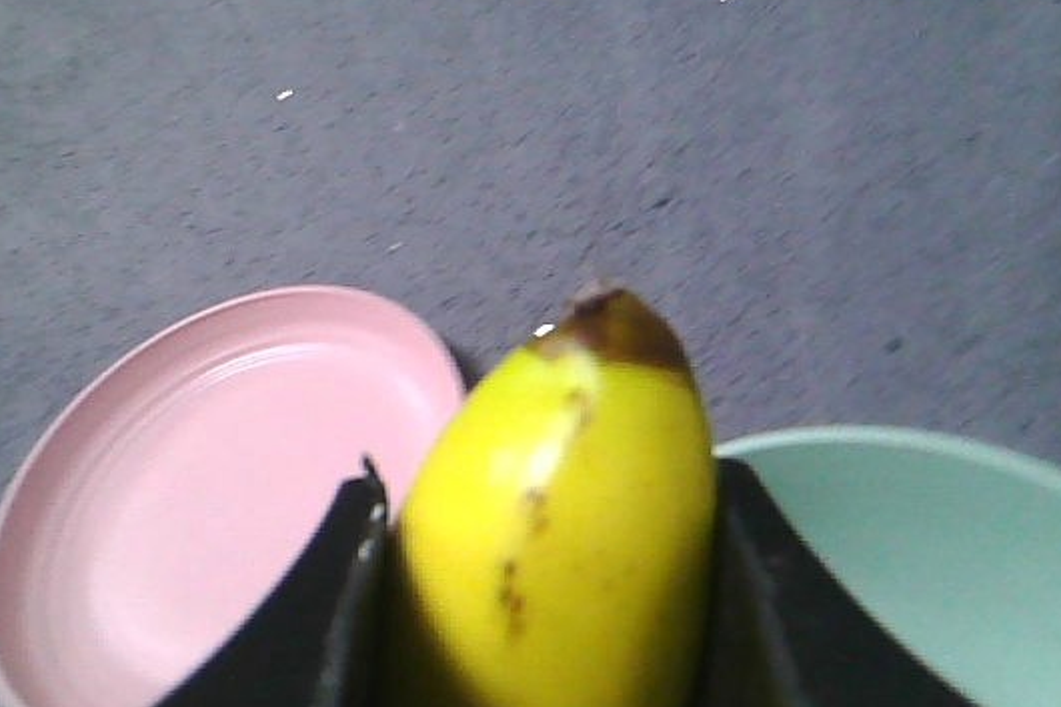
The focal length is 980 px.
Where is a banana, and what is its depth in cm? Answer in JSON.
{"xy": [555, 533], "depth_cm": 8.8}
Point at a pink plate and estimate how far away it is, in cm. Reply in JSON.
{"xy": [181, 483], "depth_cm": 41.9}
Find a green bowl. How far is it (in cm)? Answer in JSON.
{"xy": [989, 559], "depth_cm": 25.5}
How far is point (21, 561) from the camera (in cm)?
39.9
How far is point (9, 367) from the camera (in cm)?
50.3
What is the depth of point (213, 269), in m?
0.514
